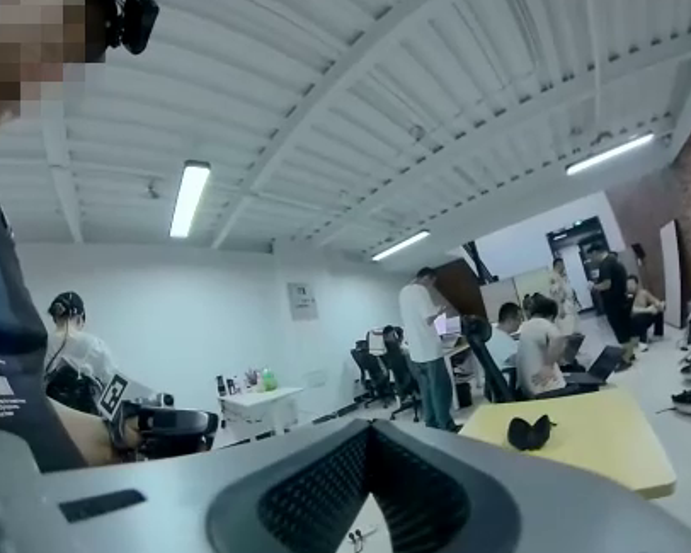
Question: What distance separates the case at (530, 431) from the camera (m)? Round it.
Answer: Roughly 0.57 m from the viewpoint.

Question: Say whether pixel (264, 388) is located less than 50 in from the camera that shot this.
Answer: no

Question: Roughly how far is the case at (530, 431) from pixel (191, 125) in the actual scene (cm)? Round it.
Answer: Looks like 280 cm.

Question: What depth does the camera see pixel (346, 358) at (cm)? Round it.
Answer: It's roughly 426 cm from the lens.

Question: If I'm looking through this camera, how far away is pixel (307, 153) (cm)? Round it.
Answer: It's about 248 cm away.

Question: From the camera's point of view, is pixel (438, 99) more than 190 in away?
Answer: no

